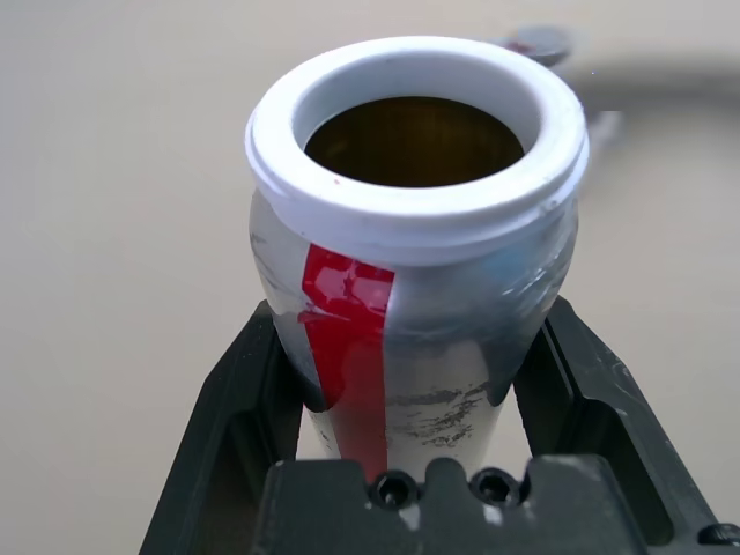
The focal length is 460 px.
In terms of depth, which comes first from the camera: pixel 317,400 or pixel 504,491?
Pixel 504,491
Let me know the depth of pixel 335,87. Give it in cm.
7.7 centimetres
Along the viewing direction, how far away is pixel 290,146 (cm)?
6.4 centimetres
